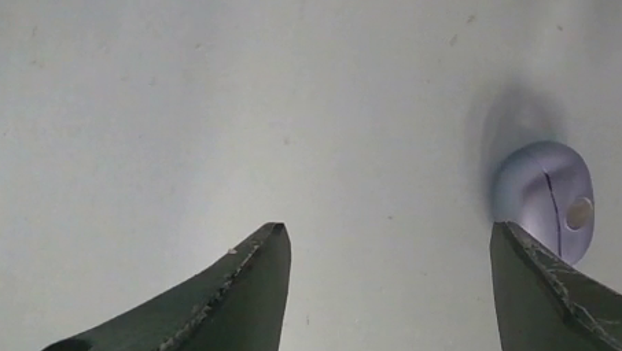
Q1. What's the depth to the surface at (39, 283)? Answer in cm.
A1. 21.8

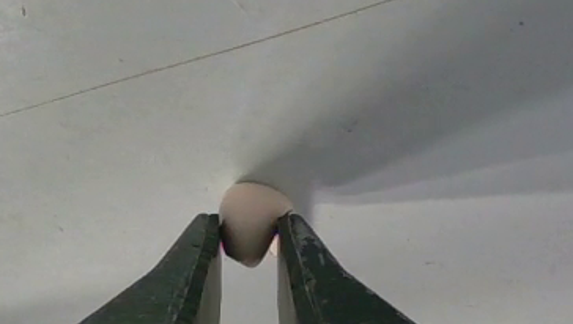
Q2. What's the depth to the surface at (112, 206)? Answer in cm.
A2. 16.6

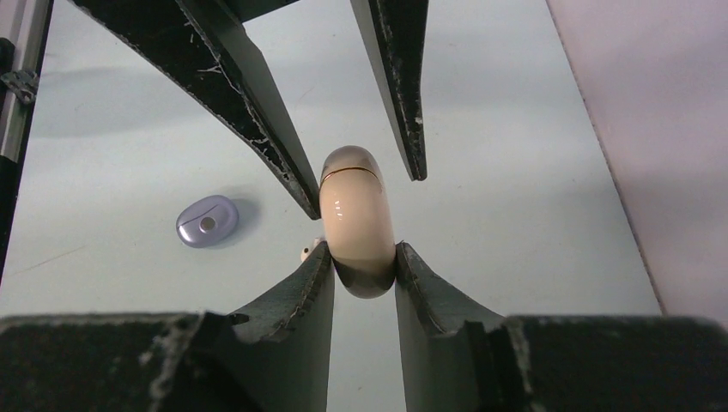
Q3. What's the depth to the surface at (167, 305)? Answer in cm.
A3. 37.3

